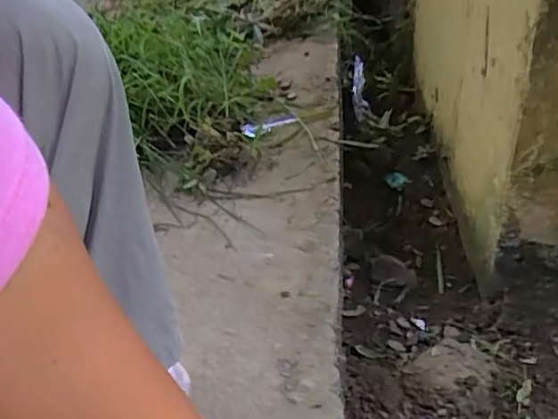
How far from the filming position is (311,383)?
2.097 ft

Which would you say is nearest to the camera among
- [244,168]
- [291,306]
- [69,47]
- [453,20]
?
[69,47]

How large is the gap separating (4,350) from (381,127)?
113.9 cm

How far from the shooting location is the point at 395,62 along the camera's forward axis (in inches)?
51.81

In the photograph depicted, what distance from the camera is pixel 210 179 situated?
3.016 ft

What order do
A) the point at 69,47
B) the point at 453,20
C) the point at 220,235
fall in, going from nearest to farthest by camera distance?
the point at 69,47
the point at 220,235
the point at 453,20

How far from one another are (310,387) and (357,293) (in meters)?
0.288

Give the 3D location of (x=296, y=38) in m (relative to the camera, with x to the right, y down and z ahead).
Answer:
(0.039, -0.385, 1.325)

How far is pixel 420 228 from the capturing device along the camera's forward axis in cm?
101.6

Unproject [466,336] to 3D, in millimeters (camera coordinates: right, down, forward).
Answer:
(256, 174, 803)

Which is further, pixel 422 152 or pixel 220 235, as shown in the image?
pixel 422 152

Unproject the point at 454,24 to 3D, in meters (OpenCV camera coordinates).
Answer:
(0.315, -0.333, 1.059)

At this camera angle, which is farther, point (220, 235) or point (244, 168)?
point (244, 168)

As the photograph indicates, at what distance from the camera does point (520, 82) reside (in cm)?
66.5

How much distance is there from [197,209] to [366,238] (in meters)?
0.310

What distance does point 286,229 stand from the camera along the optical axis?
2.798 ft

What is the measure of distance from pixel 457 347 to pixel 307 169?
1.163 ft

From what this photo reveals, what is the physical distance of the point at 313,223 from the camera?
2.802ft

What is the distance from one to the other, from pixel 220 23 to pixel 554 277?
0.847m

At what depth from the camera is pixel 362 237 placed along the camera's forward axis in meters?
1.020

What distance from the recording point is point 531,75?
0.639 metres

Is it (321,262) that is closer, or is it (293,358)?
(293,358)
